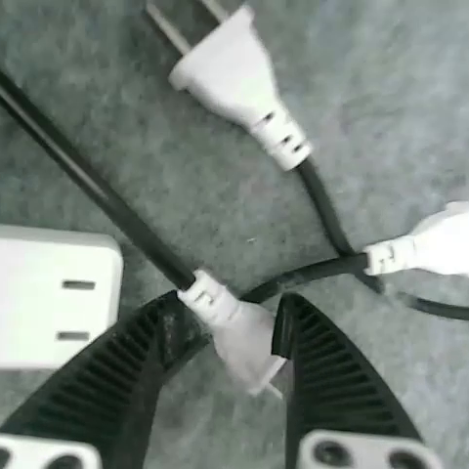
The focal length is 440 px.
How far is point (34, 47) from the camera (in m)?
0.103
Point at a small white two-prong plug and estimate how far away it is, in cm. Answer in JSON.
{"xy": [235, 337], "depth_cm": 12.3}
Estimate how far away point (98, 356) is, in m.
0.097
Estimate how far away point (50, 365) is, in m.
0.118
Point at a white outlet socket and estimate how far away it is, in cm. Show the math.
Pixel: (0, 294)
Opposite edges: (5, 368), (11, 226)
Size in the image = √((11 - 5)² + (368 - 226)²) = 142 px
True size ≈ 3.7 cm
Depth = focal length × true size / size in the image = 440 × 3.7 / 142 = 11.5 cm
